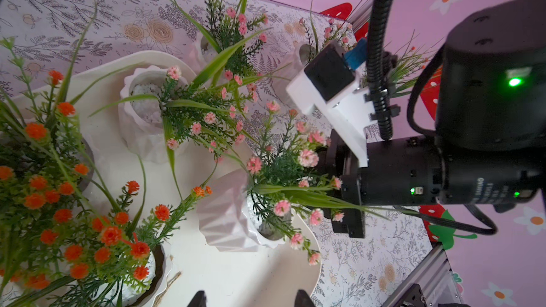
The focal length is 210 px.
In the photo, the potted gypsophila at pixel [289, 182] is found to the right of the gripper.
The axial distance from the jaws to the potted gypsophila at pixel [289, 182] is 7 cm.
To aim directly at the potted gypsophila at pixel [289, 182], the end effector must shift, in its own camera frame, up.
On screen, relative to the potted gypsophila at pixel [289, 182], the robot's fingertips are lower.
